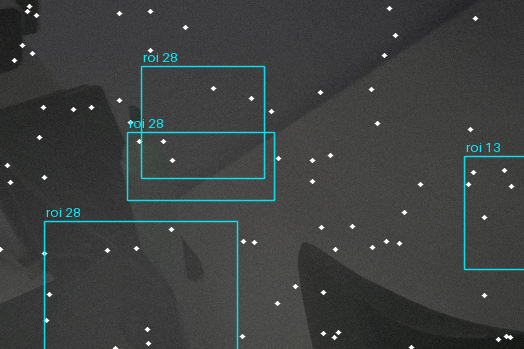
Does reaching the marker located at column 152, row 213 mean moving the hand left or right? left
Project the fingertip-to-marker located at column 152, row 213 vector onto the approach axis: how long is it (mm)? ~23 mm
